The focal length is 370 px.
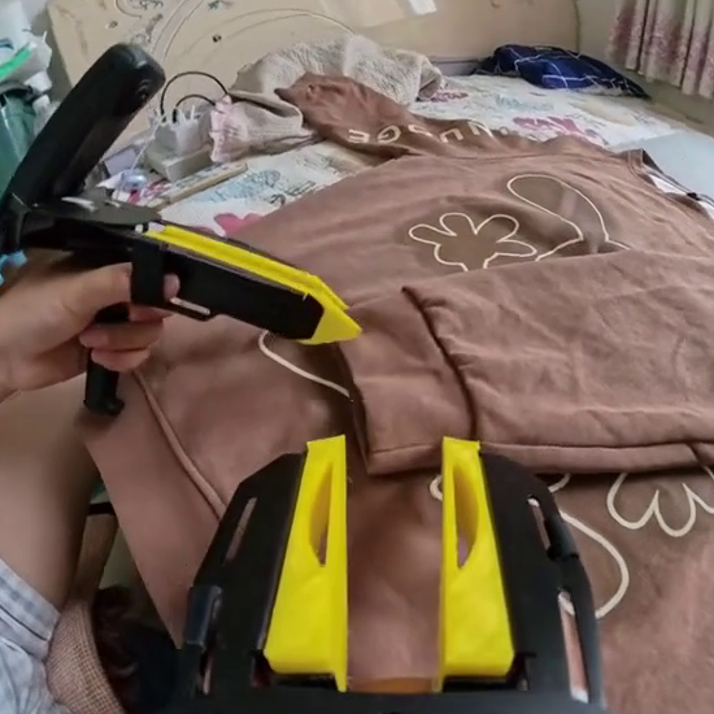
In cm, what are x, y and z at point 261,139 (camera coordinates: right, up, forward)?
(-25.6, 58.8, 90.9)

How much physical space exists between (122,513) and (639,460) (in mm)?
442

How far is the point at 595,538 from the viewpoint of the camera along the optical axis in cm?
20.3

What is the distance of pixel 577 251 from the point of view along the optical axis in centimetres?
41.2

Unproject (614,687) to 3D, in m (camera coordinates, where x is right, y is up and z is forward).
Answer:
(0.167, -0.201, 0.130)

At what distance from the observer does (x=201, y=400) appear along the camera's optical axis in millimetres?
334

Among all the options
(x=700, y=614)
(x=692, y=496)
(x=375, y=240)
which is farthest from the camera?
(x=375, y=240)

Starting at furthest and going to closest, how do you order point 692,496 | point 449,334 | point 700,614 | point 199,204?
point 199,204
point 449,334
point 692,496
point 700,614

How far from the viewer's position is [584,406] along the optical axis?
27.2cm

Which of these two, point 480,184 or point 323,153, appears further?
point 323,153

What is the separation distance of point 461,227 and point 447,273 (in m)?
0.106

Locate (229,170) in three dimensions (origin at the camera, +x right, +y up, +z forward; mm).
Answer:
(-316, 473, 857)

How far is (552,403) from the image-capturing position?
0.281 meters

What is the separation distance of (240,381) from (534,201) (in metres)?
0.478

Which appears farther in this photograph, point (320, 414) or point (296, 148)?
point (296, 148)

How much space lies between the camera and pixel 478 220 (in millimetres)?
484

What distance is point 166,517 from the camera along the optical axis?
0.262 m

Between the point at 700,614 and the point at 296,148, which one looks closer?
the point at 700,614

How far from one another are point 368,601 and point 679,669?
0.774ft

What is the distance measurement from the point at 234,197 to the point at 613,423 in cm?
77.8

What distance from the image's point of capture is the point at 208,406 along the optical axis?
1.074 feet

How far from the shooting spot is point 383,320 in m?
0.372

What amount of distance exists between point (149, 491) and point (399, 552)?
0.222 metres
